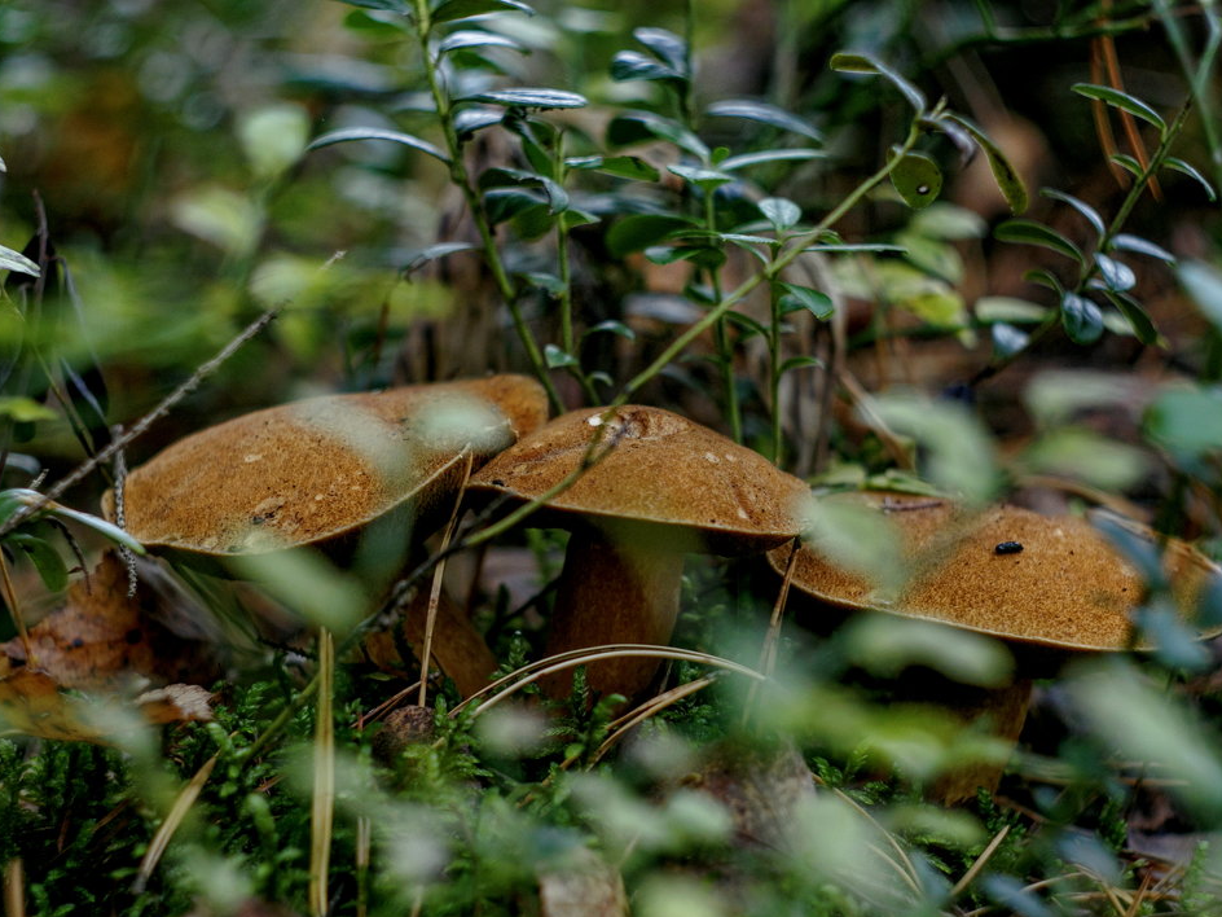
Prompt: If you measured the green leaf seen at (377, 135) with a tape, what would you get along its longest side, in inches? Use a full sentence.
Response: The longest side of the green leaf seen at (377, 135) is approximately 1.0 in.

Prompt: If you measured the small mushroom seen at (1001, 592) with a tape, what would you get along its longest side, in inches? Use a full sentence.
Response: The longest side of the small mushroom seen at (1001, 592) is approximately 2.9 in.

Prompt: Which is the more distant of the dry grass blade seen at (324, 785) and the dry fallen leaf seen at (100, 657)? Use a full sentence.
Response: Comparing how far the dry grass blade seen at (324, 785) and the dry fallen leaf seen at (100, 657) are from the camera, the farther is the dry fallen leaf.

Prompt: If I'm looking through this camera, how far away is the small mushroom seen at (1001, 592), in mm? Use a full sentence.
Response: The range from the camera to the small mushroom seen at (1001, 592) is 211 mm.

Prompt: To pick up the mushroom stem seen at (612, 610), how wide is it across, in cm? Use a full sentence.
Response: Side to side, the width of the mushroom stem seen at (612, 610) is about 2.2 cm.

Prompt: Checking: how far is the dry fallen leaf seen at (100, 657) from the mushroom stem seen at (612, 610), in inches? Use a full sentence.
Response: The real-world distance between the dry fallen leaf seen at (100, 657) and the mushroom stem seen at (612, 610) is approximately 4.0 in.

